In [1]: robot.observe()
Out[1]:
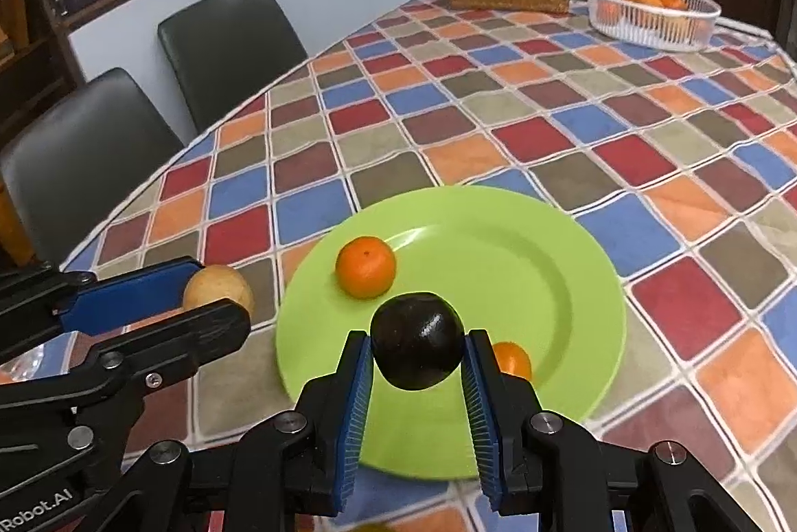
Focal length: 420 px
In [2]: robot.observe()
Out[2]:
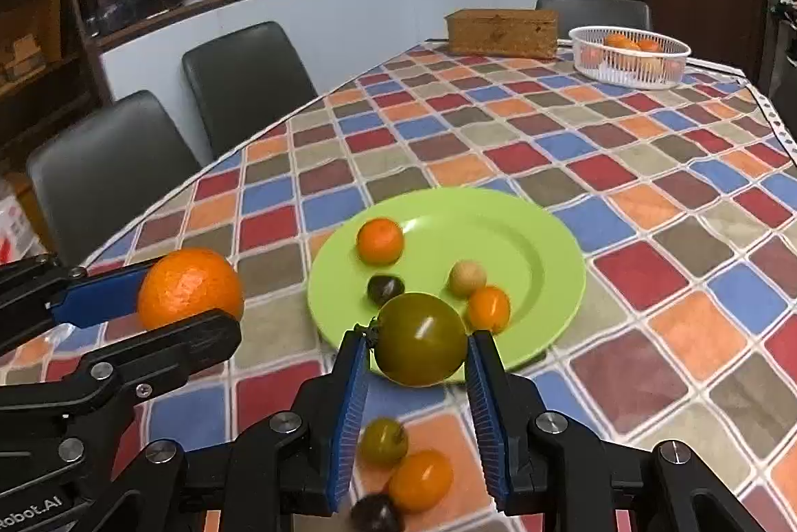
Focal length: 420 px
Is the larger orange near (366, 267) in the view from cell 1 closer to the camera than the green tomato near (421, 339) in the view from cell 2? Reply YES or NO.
NO
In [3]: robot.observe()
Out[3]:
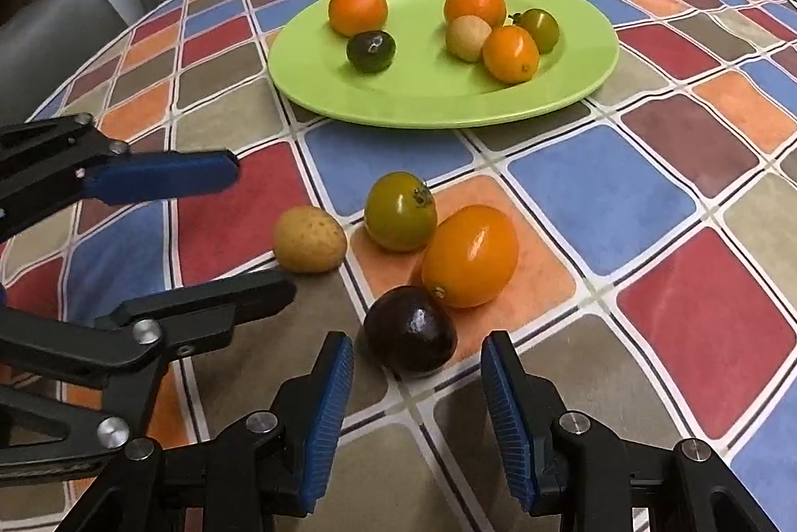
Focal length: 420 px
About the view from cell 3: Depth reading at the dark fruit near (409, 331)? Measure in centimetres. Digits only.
12.1
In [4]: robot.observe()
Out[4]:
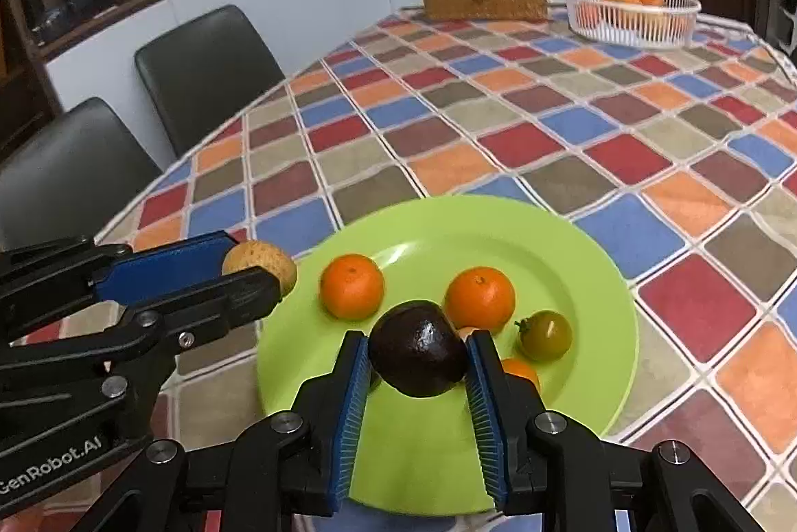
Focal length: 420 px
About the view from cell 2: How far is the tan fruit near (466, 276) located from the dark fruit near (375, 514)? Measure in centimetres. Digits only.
17.9
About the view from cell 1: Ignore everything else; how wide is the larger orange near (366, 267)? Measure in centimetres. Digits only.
4.1
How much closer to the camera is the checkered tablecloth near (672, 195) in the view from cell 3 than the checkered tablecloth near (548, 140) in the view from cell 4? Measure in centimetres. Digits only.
22.5
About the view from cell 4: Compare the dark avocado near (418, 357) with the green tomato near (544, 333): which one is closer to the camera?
dark avocado
